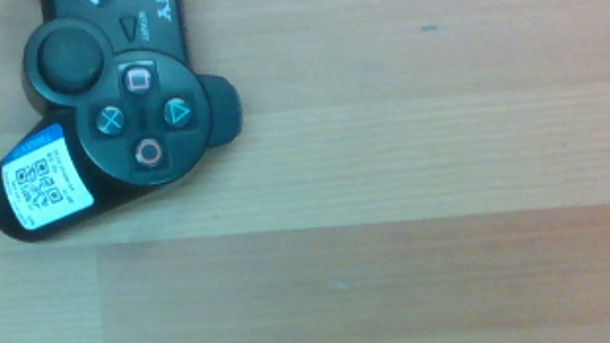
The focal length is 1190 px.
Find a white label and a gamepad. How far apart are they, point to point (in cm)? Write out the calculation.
White label: at (44, 187), depth ≈ 41.3 cm
Gamepad: at (132, 118), depth ≈ 40.2 cm
Offset in the image plane ≈ 3.8 cm
Depth offset = 41.3 - 40.2 = 1.1 cm
Total distance = √(offset in the image plane² + depth offset²) = √(3.8² + 1.1²) = 4.0 cm
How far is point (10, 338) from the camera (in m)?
0.444
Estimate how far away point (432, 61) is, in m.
0.440
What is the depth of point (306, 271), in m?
0.440
